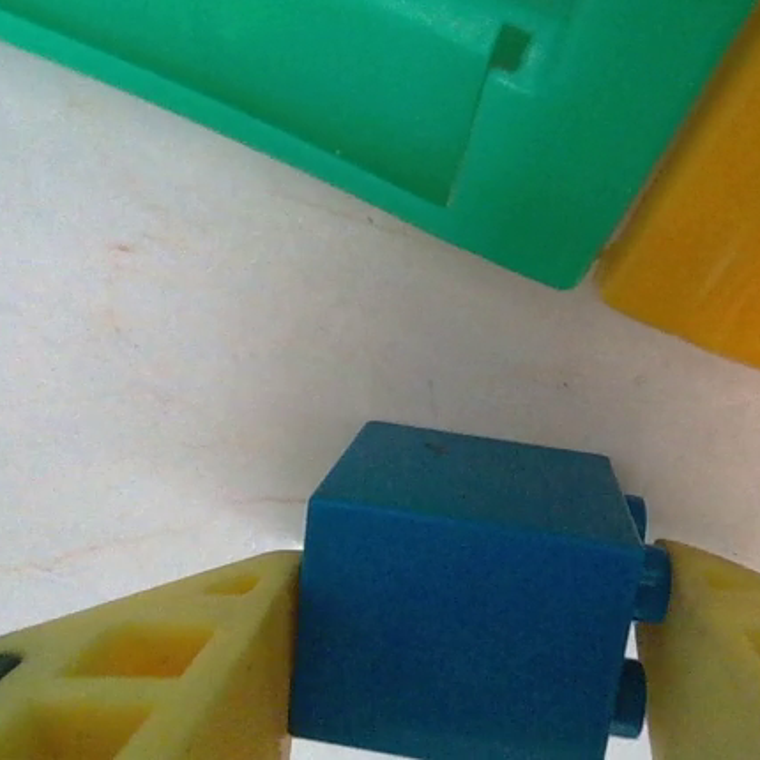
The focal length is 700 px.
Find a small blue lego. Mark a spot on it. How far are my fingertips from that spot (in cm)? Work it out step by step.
Where the fingertips would meet: at (475, 584), depth ~ 9.4 cm
Small blue lego: at (478, 578), depth ~ 7.9 cm
Forward = object depth - fingertip depth = 7.9 - 9.4 = -1.5 cm
Right of the fingertips ~ 0.0 cm
Down from the fingertips ~ -0.6 cm
Straight-line distance = sqrt(forward**2 + right**2 + down**2) = sqrt((-1.5)**2 + 0.0**2 + (-0.6)**2) = 1.6 cm
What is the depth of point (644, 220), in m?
0.061
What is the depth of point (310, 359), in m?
0.109
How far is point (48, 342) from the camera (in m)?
0.112
